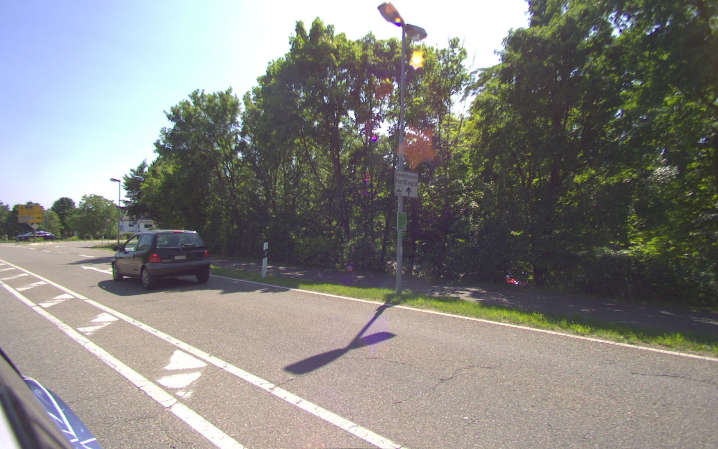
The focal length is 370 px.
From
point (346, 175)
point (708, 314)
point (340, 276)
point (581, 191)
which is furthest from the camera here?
point (346, 175)

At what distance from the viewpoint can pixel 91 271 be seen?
13.0 m

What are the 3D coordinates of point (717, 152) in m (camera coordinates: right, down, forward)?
(12.93, -2.44, 13.24)

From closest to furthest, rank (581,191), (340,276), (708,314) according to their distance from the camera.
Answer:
(708,314)
(581,191)
(340,276)

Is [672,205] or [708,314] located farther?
[672,205]

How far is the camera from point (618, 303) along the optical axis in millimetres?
8950

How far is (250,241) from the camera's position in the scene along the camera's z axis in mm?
22822

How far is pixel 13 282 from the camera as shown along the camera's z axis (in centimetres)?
1059

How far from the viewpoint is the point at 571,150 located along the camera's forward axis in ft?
31.4

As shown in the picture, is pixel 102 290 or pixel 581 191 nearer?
pixel 102 290

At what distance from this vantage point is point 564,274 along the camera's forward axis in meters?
11.0

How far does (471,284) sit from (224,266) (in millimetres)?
7611

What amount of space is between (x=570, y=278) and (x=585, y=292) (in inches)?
20.9

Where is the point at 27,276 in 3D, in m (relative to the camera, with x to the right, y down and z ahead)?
(-10.49, 1.66, 11.98)

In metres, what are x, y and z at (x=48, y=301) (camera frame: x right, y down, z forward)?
(-6.28, 1.56, 7.67)

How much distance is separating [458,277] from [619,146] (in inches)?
252

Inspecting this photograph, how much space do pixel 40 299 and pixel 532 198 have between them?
12.5 metres

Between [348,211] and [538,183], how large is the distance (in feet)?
25.0

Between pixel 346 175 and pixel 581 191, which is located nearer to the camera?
pixel 581 191

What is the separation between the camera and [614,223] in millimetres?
9923

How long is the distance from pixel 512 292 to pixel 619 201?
3515 millimetres

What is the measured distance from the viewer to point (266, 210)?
24.1m

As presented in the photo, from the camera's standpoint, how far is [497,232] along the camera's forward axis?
12096mm
